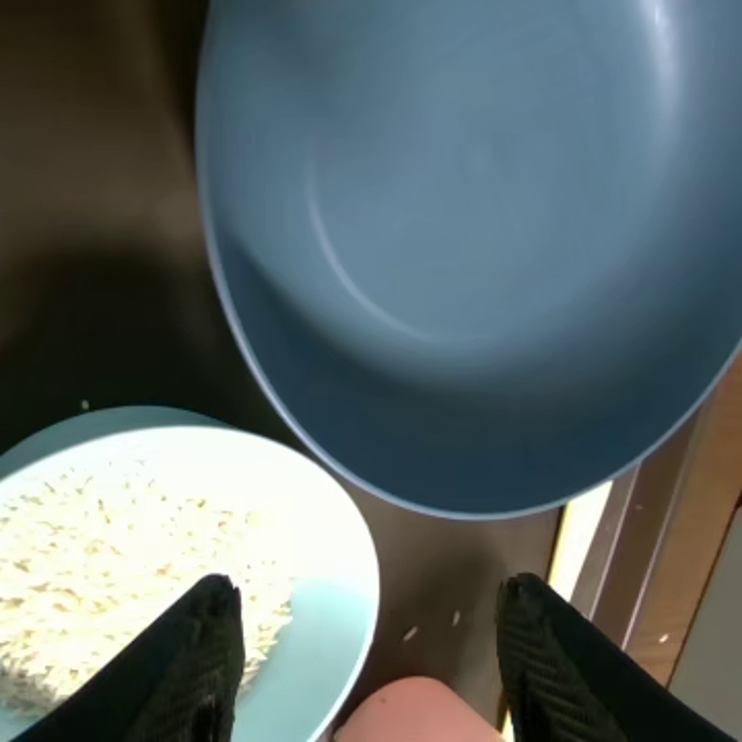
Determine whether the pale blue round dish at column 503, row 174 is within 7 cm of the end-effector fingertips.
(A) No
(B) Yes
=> A
